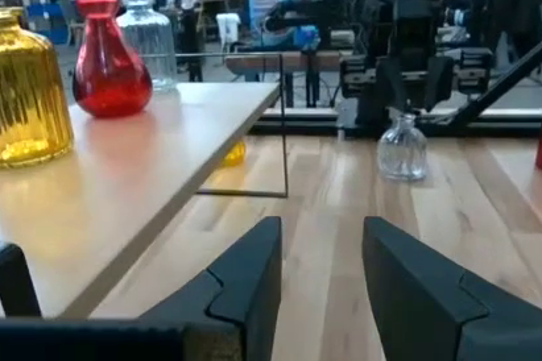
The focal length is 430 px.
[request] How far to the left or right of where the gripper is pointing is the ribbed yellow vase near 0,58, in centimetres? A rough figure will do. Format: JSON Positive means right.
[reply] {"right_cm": -18}
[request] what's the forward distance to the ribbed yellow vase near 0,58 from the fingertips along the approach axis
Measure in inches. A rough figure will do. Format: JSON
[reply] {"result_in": 6}
